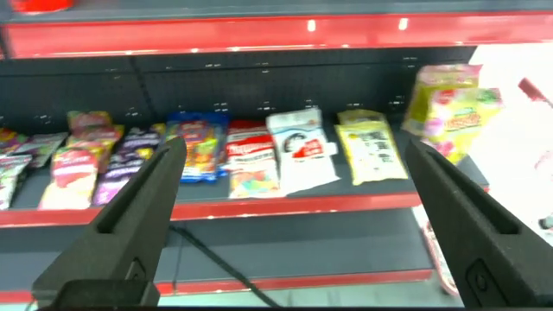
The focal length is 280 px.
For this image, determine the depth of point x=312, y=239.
101 centimeters
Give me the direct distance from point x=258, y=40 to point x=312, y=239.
80 centimeters
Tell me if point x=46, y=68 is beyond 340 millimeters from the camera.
yep
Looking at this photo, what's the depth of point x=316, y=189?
67 centimeters
